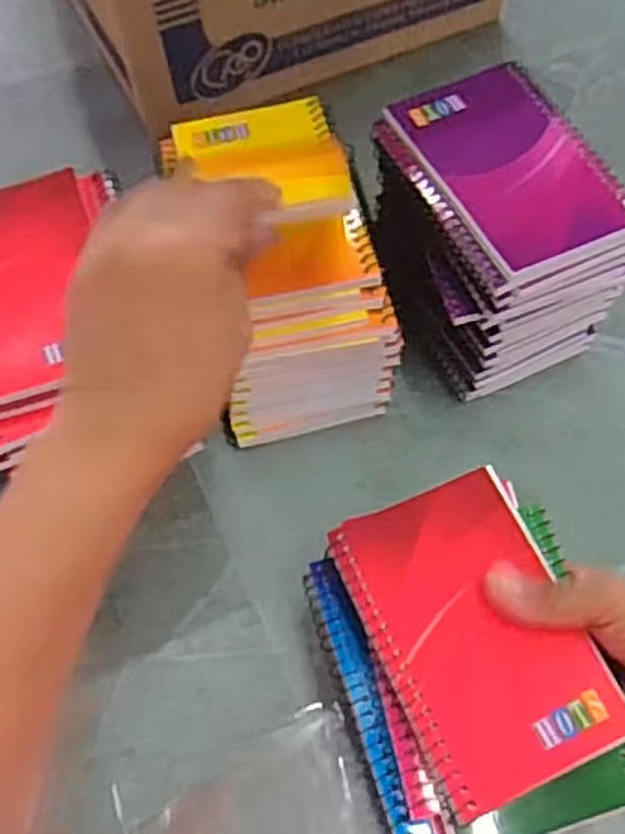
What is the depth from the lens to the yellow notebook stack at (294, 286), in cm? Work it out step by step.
Opposite edges: (250, 108), (330, 428)
Physical span across the view ≈ 18.5 cm
Span in the image = √((330 - 250)² + (428 - 108)²) = 330 px
Focal length ≈ 860 px
Distance from the camera = focal length × physical span / span in the image = 860 × 18.5 / 330 = 48.2 cm
